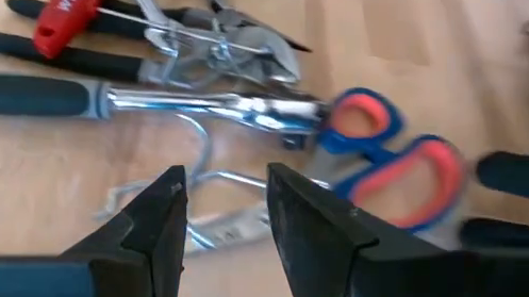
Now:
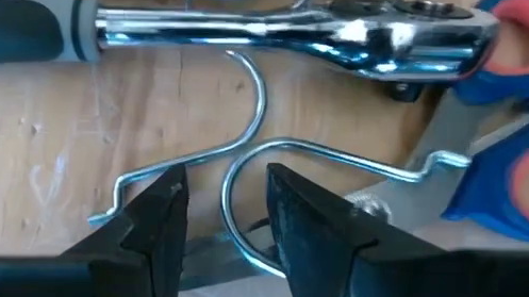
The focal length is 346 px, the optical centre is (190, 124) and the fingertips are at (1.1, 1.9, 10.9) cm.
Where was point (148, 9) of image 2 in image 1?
[140, 90]
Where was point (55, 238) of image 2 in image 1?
[69, 226]
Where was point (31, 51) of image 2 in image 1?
[69, 110]
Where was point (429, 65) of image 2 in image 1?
[299, 125]
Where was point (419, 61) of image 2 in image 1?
[294, 123]
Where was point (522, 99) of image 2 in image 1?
[364, 152]
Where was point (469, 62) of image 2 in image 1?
[320, 124]
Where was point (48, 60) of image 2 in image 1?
[79, 115]
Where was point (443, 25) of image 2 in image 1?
[304, 103]
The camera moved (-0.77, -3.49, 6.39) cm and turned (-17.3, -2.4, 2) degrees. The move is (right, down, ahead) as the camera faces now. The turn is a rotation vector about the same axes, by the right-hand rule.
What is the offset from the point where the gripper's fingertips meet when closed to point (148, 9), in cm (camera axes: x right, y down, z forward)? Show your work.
In image 1: (140, 90)
Lens distortion: small
Corrected for the turn = (140, 90) rotated by (17.3, 2.4, -2) degrees = (148, -20)
Shift in y = -20 - 9 = -29 px
Pixels from centre = -20 - 124 = -144 px
Depth = (focal length * move down - pixels from centre * move ahead) / shift = (346 * (-3.49) - (-144) * 6.39) / (-29) = (-1207.54 - (-920.16)) / (-29) = -287.38 / (-29) = 9.9 cm
Right of the camera = (x - centre x) * depth / focal length = (148 - 190) * 9.9 / 346 = -1.2 cm
Down from the camera = (y - centre y) * depth / focal length = (9 - 124) * 9.9 / 346 = -3.3 cm
Offset = (right, down, depth) - fingertips = (-1.2, -3.3, 9.9) - (1.1, 1.9, 10.9) = (-2.3, -5.2, -1.0) cm
Between the fingers? no
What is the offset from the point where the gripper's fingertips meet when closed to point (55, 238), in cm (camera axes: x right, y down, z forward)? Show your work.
In image 1: (69, 226)
Lens distortion: small
Corrected for the turn = (69, 226) rotated by (17.3, 2.4, -2) degrees = (91, 122)
Shift in y = 122 - 238 = -116 px
Pixels from centre = 122 - 124 = -2 px
Depth = (focal length * move down - pixels from centre * move ahead) / shift = (346 * (-3.49) - (-2) * 6.39) / (-116) = (-1207.54 - (-12.78)) / (-116) = -1194.76 / (-116) = 10.3 cm
Right of the camera = (x - centre x) * depth / focal length = (55 - 190) * 10.3 / 346 = -4.0 cm
Down from the camera = (y - centre y) * depth / focal length = (238 - 124) * 10.3 / 346 = 3.4 cm
Offset = (right, down, depth) - fingertips = (-4.0, 3.4, 10.3) - (1.1, 1.9, 10.9) = (-5.1, 1.5, -0.6) cm
Between the fingers? no
